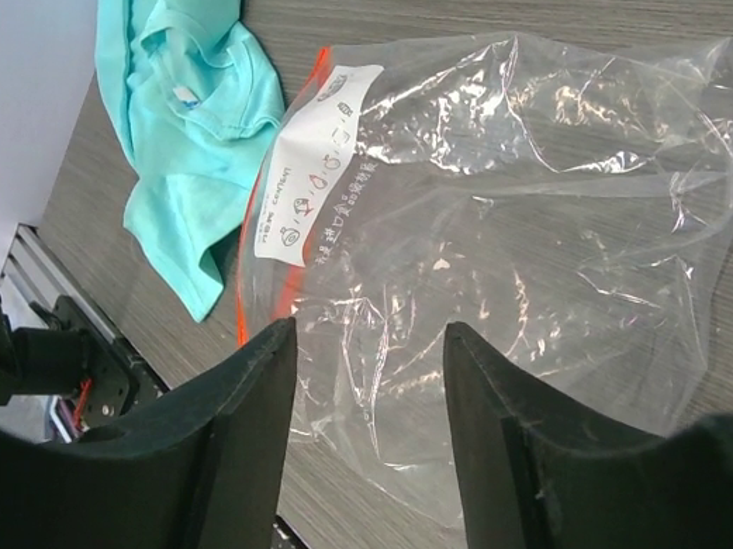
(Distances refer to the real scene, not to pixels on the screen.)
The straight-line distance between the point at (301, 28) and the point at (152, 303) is 27.2 cm.
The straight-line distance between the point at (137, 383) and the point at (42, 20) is 49.6 cm.
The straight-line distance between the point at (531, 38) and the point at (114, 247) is 46.3 cm.
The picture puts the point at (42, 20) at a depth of 68.0 cm.
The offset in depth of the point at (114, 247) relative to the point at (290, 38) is 13.2 cm.
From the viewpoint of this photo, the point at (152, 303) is 50.4 cm away.
